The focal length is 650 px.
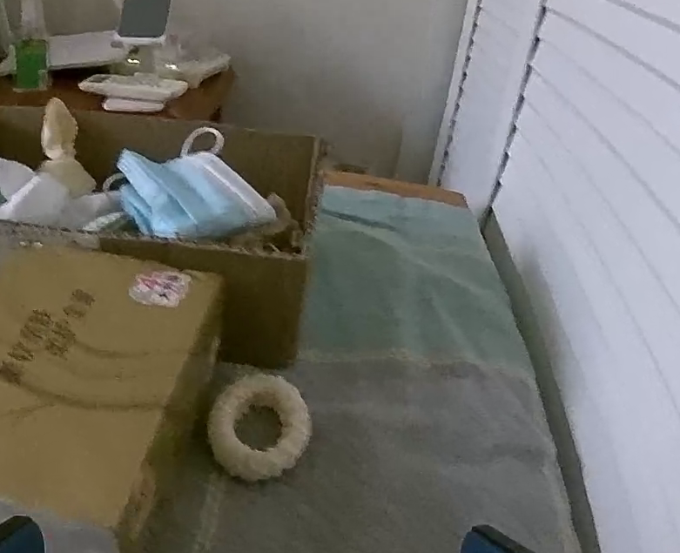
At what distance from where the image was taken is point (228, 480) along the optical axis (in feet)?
0.798

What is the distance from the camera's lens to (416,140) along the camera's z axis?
1023 mm

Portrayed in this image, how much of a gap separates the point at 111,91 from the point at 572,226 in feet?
1.949

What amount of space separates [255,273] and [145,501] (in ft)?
0.379

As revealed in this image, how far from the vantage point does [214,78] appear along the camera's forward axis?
0.894m

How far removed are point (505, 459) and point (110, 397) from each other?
0.563 ft

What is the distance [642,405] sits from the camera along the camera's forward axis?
0.251m

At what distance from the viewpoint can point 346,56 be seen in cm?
96.2

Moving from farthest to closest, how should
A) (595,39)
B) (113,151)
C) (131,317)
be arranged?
(113,151), (595,39), (131,317)

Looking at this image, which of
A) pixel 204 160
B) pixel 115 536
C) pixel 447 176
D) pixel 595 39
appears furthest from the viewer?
pixel 447 176

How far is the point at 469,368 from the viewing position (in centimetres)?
31.8

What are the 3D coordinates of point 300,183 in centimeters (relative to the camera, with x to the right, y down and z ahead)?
(-2.2, -5.6, 38.4)

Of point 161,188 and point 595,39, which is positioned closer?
point 161,188

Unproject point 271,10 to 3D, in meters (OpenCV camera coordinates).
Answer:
(-0.093, -0.406, 0.924)

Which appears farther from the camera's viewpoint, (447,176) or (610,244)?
(447,176)

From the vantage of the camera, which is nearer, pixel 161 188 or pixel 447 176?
pixel 161 188

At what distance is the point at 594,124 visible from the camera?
347mm

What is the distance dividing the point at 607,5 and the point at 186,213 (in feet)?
0.876

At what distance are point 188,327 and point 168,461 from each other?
4.8 centimetres

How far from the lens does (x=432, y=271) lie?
39.8 centimetres

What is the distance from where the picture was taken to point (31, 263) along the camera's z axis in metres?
0.246

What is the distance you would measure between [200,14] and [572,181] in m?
0.736

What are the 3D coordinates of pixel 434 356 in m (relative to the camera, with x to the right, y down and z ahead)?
(0.048, 0.039, 0.324)
